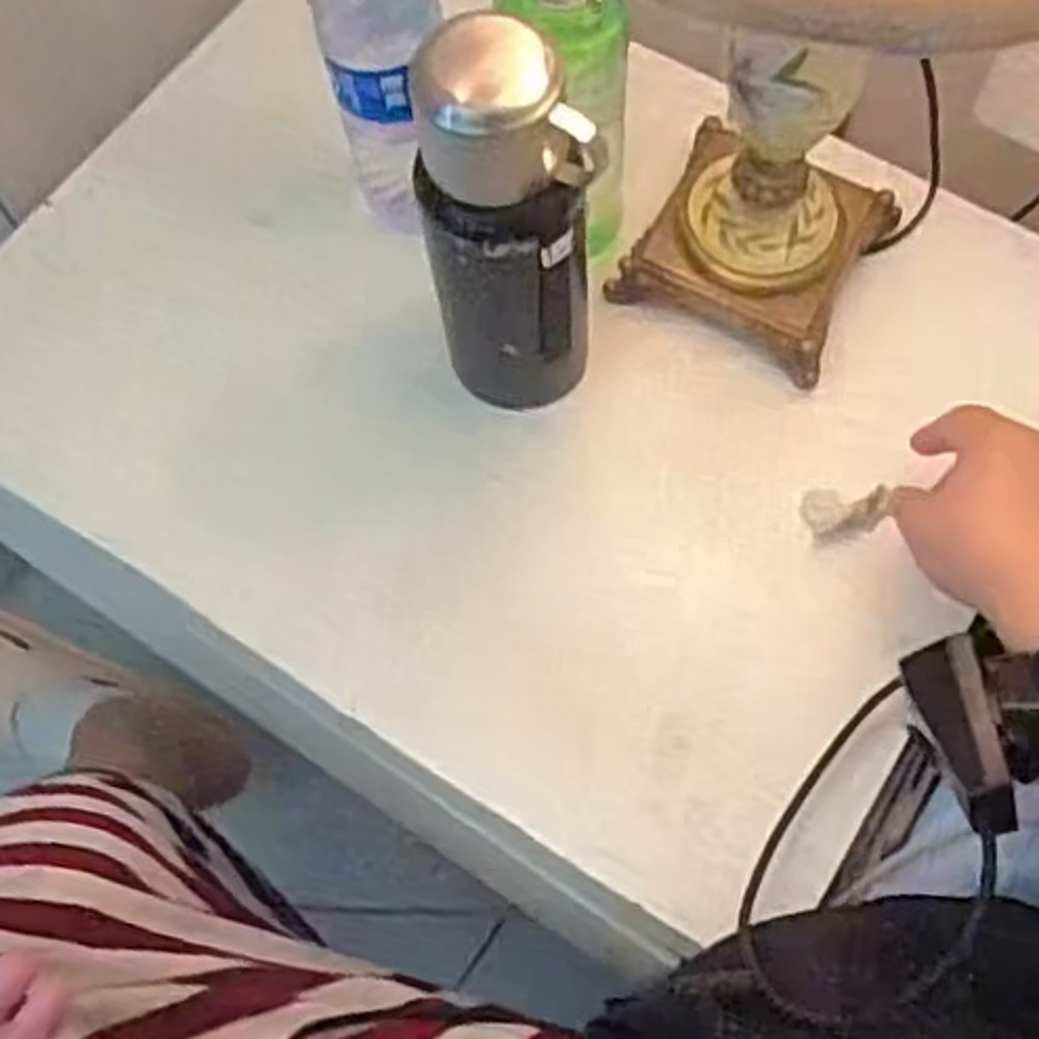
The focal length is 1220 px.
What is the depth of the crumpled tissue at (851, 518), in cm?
63.4
